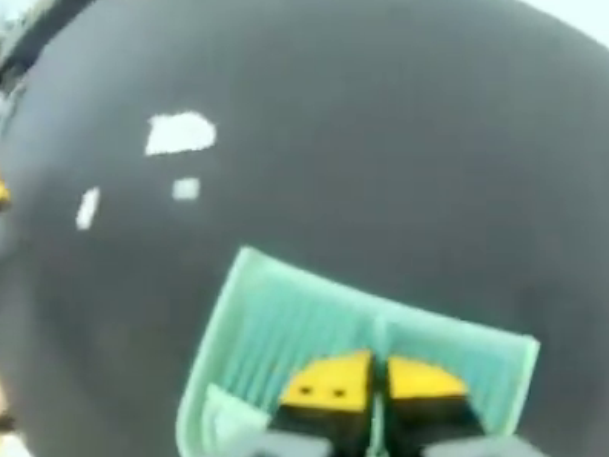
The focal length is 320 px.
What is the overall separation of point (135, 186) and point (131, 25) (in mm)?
274

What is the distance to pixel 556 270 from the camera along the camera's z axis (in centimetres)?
12.6

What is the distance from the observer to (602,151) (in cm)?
13.7

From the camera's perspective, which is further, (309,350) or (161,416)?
(161,416)

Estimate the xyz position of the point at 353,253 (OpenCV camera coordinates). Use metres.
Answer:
(0.024, 0.012, 0.155)

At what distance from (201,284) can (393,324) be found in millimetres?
103

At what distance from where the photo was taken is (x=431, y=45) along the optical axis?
7.61 inches

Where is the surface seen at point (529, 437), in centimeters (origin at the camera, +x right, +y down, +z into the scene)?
(9.9, 10.6, 10.2)

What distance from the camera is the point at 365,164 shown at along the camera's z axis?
170 millimetres

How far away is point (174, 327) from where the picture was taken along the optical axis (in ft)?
0.533

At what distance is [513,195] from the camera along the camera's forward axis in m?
0.145

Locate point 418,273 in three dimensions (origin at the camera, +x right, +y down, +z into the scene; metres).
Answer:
(0.053, 0.022, 0.144)

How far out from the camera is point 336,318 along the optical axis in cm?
12.3

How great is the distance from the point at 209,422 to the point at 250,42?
0.848 ft

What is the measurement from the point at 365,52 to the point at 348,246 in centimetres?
14.2

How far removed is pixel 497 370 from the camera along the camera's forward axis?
0.089 m

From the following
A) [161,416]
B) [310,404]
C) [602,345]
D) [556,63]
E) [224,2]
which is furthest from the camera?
[224,2]

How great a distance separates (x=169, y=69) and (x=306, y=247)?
20.9cm

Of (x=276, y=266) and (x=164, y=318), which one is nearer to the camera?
(x=276, y=266)

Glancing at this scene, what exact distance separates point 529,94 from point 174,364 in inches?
10.86

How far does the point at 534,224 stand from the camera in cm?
13.7

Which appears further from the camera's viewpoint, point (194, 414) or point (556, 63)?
point (556, 63)

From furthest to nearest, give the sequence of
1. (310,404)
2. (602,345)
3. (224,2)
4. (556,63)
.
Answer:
1. (224,2)
2. (556,63)
3. (602,345)
4. (310,404)
